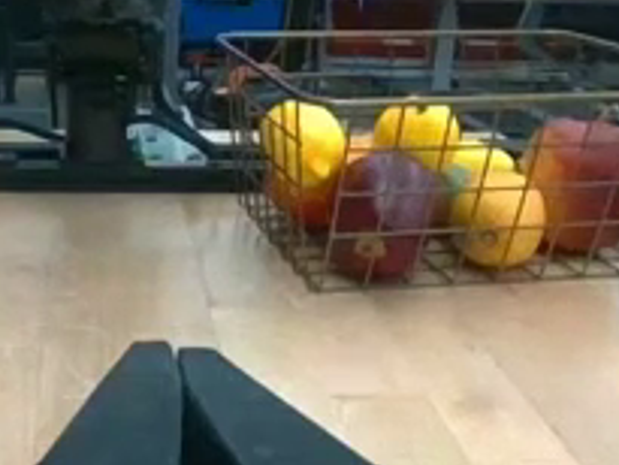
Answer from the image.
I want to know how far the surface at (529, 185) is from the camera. The surface at (529, 185) appears at a camera distance of 65.8 centimeters.
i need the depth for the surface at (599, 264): The distance between the camera and the surface at (599, 264) comes out to 68.6 centimeters.
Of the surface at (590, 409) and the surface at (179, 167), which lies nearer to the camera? The nearer to the camera, of the surface at (590, 409) and the surface at (179, 167), is the surface at (590, 409).
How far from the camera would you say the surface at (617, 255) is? The surface at (617, 255) is at a depth of 70.3 centimeters.
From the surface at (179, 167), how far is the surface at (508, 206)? Between the surface at (179, 167) and the surface at (508, 206), the distance is 25.0 centimeters.
